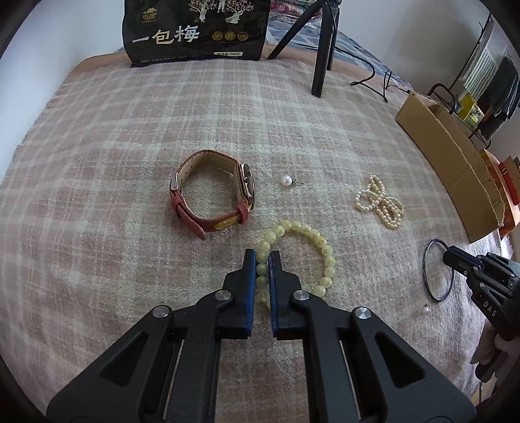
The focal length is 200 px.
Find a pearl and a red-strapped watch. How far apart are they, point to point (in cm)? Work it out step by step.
Pearl: pixel (286, 179), depth ≈ 15.5 cm
Red-strapped watch: pixel (204, 157), depth ≈ 14.3 cm
Difference across the image ≈ 6.3 cm
Depth difference = 15.5 - 14.3 = 1.2 cm
Straight-line distance = sqrt(difference across the image^2 + depth difference^2) = sqrt(6.3^2 + 1.2^2) = 6.4 cm
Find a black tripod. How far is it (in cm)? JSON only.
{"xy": [324, 58], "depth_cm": 21.8}
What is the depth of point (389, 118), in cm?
25.9
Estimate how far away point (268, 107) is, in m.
0.203
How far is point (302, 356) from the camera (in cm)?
9.7
